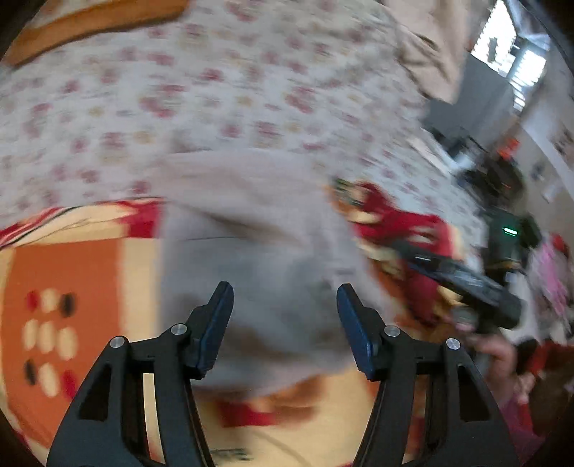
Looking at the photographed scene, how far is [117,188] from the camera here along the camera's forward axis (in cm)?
26.5

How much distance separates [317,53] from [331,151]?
211 mm

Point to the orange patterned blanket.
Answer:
(72, 269)

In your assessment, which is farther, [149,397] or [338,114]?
[338,114]

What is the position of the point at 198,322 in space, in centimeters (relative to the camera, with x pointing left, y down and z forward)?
(3.5, 3.5, 8.1)

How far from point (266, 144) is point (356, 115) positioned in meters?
0.22

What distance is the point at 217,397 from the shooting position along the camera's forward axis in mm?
171

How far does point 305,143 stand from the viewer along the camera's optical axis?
1.266 ft

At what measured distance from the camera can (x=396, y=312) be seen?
0.30 metres

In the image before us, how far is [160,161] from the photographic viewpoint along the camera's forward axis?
279 millimetres

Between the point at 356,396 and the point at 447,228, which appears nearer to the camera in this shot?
the point at 356,396

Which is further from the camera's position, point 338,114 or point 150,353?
point 338,114

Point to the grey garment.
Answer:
(258, 223)

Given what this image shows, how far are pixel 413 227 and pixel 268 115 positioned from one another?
333 millimetres

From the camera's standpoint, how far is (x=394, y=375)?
0.05m

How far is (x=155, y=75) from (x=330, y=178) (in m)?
0.39

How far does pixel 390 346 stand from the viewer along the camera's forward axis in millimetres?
66

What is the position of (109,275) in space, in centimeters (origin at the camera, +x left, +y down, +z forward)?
(22.3, 5.1, 21.7)

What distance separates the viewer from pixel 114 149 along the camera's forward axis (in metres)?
0.24
